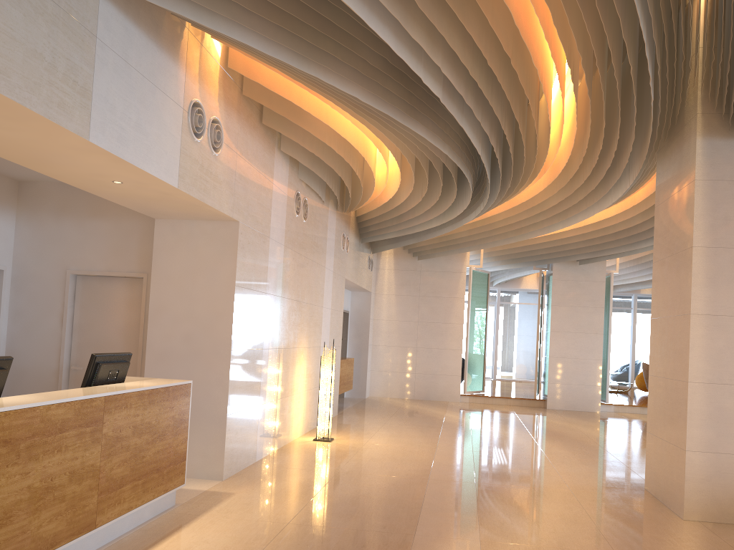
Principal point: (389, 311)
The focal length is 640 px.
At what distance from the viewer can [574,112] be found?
25.0 feet

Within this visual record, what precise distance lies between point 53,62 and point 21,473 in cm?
224

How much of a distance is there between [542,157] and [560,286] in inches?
284

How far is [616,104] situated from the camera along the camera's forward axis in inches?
274

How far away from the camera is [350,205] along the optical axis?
11931mm

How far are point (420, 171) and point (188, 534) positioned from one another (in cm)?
728

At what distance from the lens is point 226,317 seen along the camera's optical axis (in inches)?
251

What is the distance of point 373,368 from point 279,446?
7.95 meters

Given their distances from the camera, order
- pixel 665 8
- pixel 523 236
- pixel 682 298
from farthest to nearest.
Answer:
pixel 523 236
pixel 682 298
pixel 665 8

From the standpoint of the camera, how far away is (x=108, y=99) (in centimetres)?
403

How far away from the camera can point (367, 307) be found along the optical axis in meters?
15.6

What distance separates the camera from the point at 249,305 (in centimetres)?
685

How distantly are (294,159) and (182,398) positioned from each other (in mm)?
4054

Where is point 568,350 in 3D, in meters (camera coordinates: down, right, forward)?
(0.94, 4.32, 15.28)

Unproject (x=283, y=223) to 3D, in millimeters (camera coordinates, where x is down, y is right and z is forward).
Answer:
(-1108, -1318, 7940)

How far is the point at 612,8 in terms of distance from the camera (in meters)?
4.63

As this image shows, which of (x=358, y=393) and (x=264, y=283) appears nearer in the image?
(x=264, y=283)

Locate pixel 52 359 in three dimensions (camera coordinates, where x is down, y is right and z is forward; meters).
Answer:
(0.52, -3.60, 6.80)

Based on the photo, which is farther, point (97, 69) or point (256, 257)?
point (256, 257)

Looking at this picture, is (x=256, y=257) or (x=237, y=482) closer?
(x=237, y=482)

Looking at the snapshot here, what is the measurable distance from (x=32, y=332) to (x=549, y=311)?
38.6 ft

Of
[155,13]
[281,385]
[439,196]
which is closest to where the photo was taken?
[155,13]

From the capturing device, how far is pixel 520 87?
649 cm
